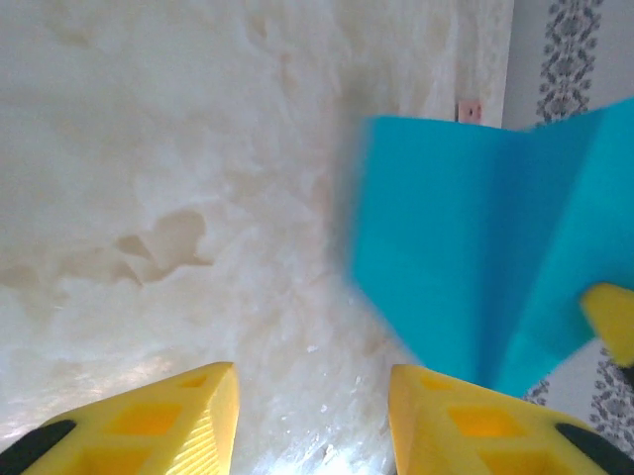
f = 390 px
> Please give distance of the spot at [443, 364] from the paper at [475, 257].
Close to 7.3 cm.
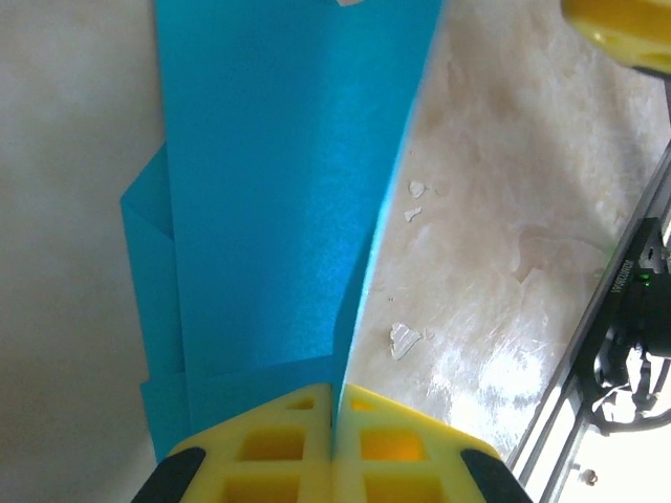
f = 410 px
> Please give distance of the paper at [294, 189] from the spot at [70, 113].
Close to 5.7 cm.
